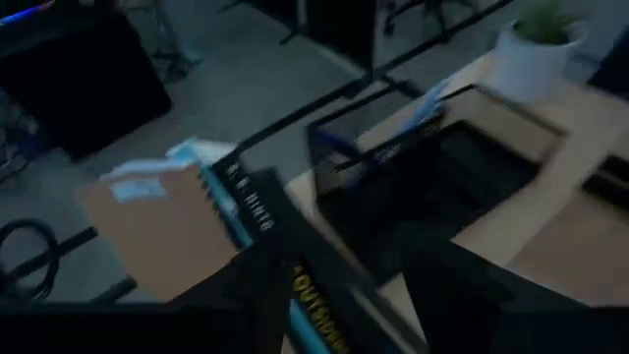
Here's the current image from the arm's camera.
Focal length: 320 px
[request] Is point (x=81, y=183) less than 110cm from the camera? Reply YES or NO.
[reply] NO
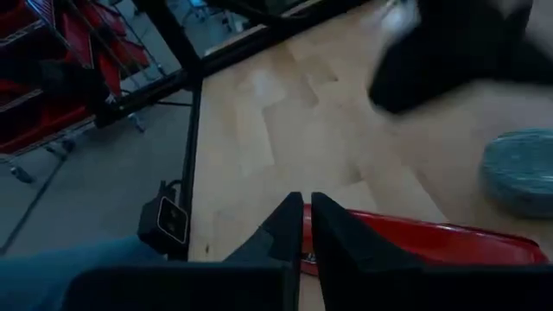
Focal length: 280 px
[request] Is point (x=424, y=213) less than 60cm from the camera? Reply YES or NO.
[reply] YES
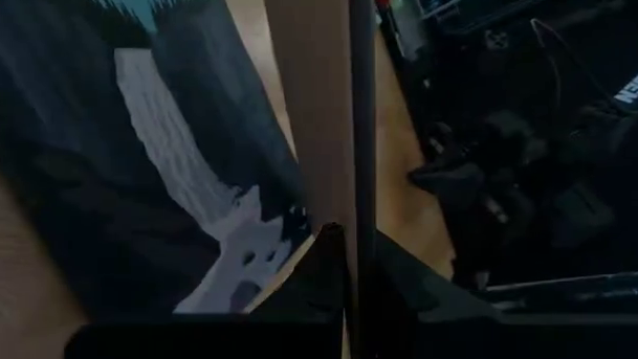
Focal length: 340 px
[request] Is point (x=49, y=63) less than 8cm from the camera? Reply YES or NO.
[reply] NO
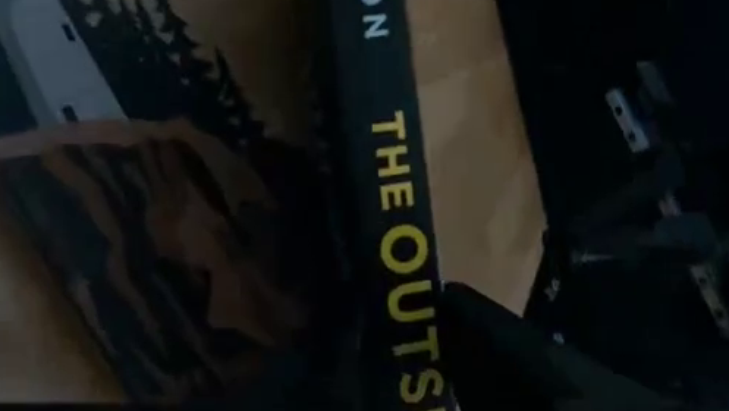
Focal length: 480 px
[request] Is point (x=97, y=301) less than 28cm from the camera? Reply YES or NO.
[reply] YES
